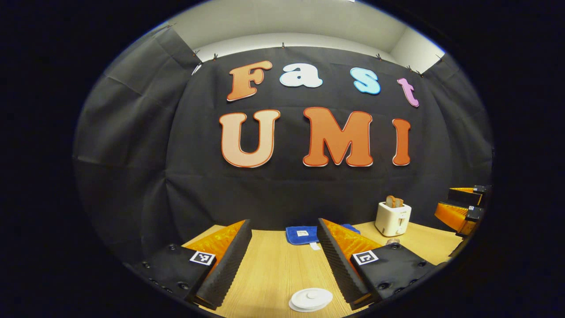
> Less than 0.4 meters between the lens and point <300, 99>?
No
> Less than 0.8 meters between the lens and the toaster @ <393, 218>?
Yes
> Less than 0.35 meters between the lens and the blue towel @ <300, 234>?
No
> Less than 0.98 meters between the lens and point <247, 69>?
Yes
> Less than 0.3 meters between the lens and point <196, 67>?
No
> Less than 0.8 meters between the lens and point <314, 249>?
Yes
